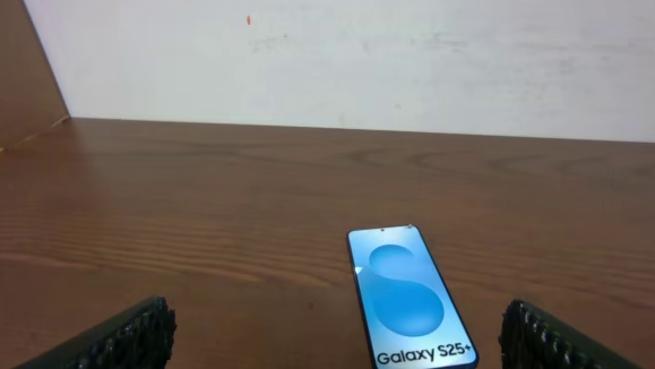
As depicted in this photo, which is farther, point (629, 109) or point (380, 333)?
point (629, 109)

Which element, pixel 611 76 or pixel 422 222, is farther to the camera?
pixel 611 76

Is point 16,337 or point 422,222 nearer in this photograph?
point 16,337

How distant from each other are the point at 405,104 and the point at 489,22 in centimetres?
16.2

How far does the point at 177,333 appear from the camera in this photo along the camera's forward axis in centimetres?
28.2

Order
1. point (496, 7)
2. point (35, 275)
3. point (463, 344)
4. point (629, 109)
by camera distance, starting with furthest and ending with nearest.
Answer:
1. point (629, 109)
2. point (496, 7)
3. point (35, 275)
4. point (463, 344)

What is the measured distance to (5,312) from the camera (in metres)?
0.302

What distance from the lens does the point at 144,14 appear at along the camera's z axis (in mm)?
564

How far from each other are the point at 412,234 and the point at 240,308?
6.90 inches

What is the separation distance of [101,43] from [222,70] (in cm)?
19.8

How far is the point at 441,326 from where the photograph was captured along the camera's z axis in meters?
0.272

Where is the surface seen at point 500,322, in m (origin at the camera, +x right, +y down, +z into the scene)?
(0.137, 0.109, 0.283)

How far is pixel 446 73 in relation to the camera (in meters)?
0.547

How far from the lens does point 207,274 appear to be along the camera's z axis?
0.335 meters

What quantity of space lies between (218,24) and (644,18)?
0.597 metres

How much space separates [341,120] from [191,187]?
264 mm

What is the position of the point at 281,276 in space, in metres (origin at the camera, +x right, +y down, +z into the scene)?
(-0.041, 0.083, 0.330)

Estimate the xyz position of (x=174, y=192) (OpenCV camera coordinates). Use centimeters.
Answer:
(-18.5, 1.0, 45.3)

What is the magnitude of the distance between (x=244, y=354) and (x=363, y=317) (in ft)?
0.301

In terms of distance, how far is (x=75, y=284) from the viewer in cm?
32.6

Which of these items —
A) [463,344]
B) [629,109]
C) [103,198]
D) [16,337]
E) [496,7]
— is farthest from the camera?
[629,109]

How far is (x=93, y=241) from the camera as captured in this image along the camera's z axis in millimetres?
377

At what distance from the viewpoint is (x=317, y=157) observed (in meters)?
0.527
